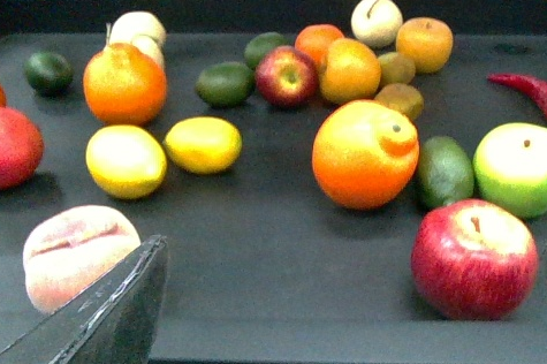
<question>Before grasping, the arm should get the green apple at <522, 167> into the image centre. Should the camera yaw left or right?
A. right B. left</question>
<answer>A.</answer>
<question>Does the red apple at <475, 258> lie within pixel columns 0 to width / 2?
A. no B. yes</question>
<answer>A.</answer>
<question>With x increasing rightward, is the step dx from the image centre to the red apple at <475, 258> positive?
A. no B. yes</question>
<answer>B.</answer>
<question>A graduated filter darkens the photo progressively toward its bottom edge. Which of the red apple at <475, 258> or the green apple at <522, 167> gets darkened more?
A. the green apple B. the red apple</question>
<answer>B.</answer>
